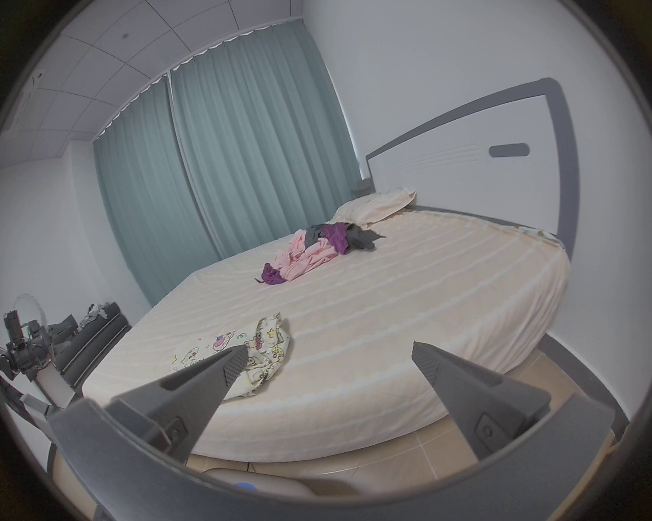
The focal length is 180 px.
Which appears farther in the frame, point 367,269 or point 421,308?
point 367,269

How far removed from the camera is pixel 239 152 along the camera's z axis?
1.500 meters

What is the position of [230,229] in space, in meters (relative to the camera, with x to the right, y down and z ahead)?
(-1.034, -0.346, 1.760)

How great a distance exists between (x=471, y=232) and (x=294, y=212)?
1.601 metres

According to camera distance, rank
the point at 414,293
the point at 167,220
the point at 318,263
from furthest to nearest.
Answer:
the point at 167,220 → the point at 318,263 → the point at 414,293

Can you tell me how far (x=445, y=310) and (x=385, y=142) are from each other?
1218mm

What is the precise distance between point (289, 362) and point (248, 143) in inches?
76.60

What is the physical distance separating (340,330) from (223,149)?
6.615ft

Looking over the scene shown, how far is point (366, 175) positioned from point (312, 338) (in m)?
1.706

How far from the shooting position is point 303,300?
50.2cm

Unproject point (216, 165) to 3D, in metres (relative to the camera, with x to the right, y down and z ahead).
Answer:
(-1.137, -0.991, 1.505)

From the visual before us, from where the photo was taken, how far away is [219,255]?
1.857 metres

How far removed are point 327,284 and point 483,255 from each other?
469 millimetres

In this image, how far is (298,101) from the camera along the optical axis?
55.02 inches

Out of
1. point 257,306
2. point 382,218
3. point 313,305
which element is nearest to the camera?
point 313,305

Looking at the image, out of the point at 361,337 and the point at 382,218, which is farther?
the point at 382,218

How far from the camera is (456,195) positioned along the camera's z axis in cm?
63.8

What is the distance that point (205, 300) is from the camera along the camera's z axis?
0.740 m

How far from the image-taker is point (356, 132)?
56.63 inches

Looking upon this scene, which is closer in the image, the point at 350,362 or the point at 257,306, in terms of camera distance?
the point at 350,362

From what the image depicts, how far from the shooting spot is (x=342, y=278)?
1.772ft

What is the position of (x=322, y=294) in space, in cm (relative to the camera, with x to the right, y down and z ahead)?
(-0.8, 9.4, 49.7)

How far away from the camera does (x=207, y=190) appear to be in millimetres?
1573
